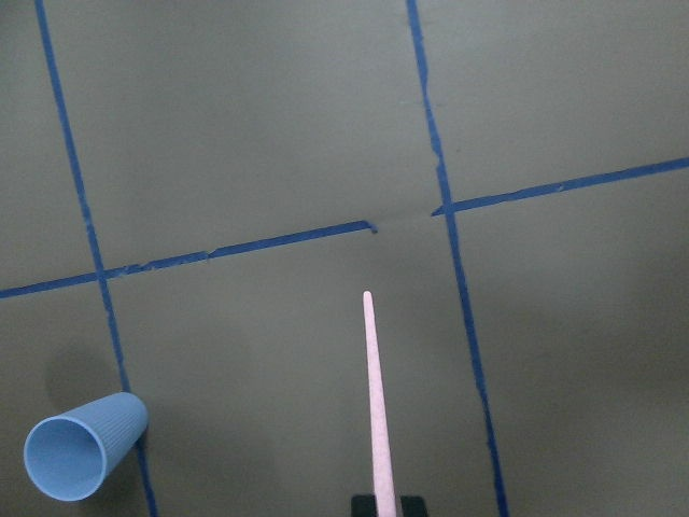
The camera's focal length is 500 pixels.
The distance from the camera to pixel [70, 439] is 21 in.
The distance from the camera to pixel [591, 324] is 20 in.
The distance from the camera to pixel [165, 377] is 22 in.
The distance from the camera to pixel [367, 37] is 20 in.
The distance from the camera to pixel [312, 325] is 21 in.
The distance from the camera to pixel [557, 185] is 20 in.
